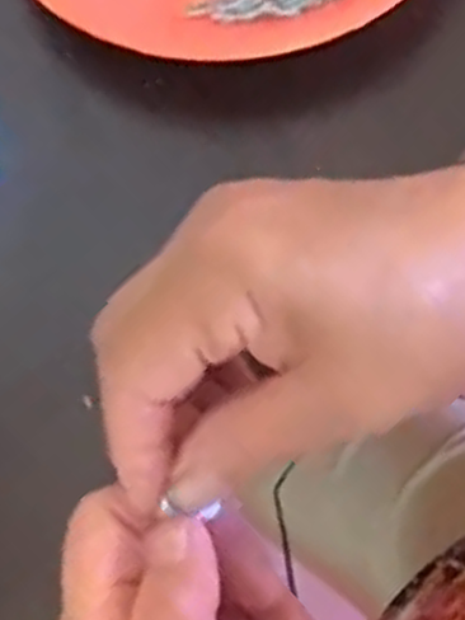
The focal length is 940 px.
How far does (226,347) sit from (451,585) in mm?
230

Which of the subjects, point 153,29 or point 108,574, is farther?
point 153,29

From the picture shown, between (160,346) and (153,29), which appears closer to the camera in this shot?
(160,346)

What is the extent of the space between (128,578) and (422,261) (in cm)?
12.1

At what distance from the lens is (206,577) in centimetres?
25.4

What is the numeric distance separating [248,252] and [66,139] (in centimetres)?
18.0

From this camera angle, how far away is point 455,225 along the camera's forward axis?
0.741 ft

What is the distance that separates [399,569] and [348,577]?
39mm

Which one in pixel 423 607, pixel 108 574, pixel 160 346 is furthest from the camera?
pixel 423 607

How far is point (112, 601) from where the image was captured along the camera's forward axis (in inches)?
10.24

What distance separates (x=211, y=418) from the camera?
0.827ft

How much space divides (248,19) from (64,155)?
9.0 centimetres

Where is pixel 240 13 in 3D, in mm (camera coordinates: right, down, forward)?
(4, -118, 370)

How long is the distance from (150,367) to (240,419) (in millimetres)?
34

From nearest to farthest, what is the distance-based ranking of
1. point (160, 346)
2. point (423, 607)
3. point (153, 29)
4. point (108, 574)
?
point (160, 346), point (108, 574), point (153, 29), point (423, 607)

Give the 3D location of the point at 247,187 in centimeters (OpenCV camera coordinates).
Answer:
(0.4, -3.2, 24.3)

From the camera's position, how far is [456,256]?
0.22m

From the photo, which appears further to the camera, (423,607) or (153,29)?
(423,607)

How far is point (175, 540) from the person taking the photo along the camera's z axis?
25.5 cm

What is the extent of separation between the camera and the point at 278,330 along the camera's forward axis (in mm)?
223

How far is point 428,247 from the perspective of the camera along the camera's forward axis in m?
0.22

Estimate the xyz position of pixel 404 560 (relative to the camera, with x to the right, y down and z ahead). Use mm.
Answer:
(110, 159, 593)

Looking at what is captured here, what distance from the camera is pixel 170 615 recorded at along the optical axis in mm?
243
